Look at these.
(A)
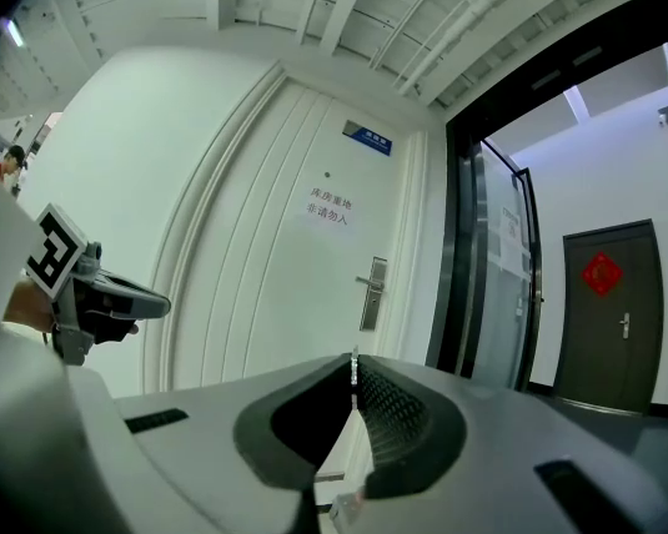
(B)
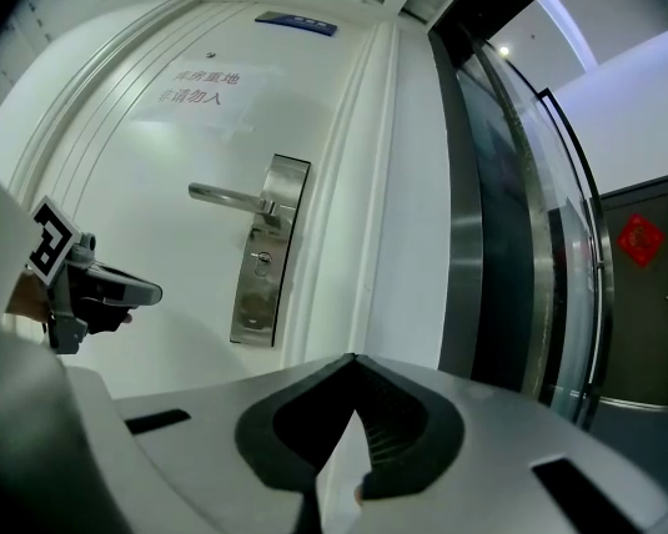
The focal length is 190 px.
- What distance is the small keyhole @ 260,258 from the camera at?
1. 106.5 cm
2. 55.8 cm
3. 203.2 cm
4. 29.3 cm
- 4
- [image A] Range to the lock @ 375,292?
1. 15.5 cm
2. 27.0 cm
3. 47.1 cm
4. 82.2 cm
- 4
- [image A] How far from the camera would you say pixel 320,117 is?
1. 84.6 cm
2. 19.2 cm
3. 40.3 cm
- 1
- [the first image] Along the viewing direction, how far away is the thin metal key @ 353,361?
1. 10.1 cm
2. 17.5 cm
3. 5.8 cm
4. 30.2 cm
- 1
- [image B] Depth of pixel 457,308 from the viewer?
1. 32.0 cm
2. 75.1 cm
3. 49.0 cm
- 1
